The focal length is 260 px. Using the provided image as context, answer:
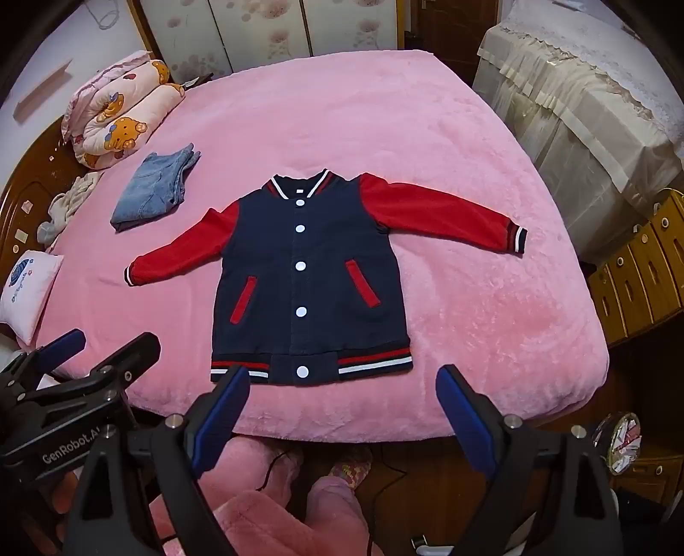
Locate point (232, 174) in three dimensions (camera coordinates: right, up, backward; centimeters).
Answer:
(-27.4, 29.6, -56.4)

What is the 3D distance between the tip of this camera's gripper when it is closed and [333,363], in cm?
22.5

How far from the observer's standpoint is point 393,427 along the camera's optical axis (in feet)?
1.10

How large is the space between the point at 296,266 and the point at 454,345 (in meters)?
0.27

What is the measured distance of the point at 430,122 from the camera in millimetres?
574

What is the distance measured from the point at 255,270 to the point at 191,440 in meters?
0.38

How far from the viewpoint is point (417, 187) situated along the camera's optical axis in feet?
1.49

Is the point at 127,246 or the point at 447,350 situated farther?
the point at 127,246

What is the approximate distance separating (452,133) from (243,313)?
64.0 cm

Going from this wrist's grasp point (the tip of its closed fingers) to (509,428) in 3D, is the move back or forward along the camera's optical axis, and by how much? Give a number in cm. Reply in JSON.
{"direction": "back", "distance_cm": 5.8}

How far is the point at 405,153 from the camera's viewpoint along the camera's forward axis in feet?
1.71

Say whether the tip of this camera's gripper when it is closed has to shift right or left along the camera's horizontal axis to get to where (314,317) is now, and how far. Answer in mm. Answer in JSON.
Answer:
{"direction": "left", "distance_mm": 41}

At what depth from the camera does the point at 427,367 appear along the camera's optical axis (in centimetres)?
34.1

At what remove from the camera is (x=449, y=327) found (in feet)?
1.18

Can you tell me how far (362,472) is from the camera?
2.167 ft

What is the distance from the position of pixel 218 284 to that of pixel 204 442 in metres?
0.40

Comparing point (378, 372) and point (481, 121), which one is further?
point (481, 121)

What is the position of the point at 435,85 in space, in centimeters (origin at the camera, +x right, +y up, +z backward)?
(33.7, 75.6, -68.8)

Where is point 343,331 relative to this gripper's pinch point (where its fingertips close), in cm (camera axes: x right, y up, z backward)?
(-0.1, -1.5, -23.1)

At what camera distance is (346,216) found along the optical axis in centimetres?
45.0

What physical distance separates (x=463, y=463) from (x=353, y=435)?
0.63m

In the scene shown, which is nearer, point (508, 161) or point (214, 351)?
point (214, 351)

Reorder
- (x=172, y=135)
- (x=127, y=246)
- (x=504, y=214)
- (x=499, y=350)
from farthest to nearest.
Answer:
(x=172, y=135) > (x=127, y=246) > (x=504, y=214) > (x=499, y=350)

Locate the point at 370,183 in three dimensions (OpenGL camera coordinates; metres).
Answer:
(0.053, 0.210, -0.470)

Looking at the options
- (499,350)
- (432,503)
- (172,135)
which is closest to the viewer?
(499,350)

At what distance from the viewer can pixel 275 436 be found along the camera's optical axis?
0.36 meters

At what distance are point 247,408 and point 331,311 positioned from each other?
0.648 feet
